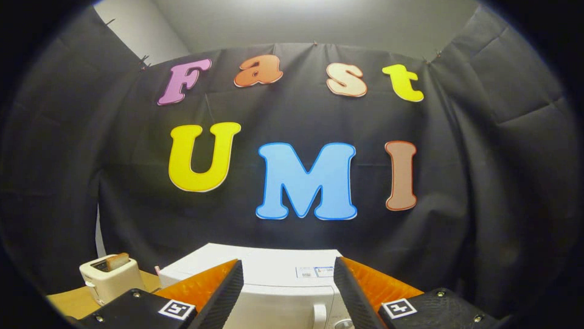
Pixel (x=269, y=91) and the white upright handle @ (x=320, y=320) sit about 86.0 centimeters from each other.
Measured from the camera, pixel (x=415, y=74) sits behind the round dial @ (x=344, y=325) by 60.2 centimeters.
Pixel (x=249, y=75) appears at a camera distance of 81.5 centimeters.
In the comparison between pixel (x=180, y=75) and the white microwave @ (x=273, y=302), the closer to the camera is the white microwave @ (x=273, y=302).
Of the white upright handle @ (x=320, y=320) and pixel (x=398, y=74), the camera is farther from pixel (x=398, y=74).
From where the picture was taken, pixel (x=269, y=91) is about 77.9 centimeters away.
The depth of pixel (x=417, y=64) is 87.6 centimeters.
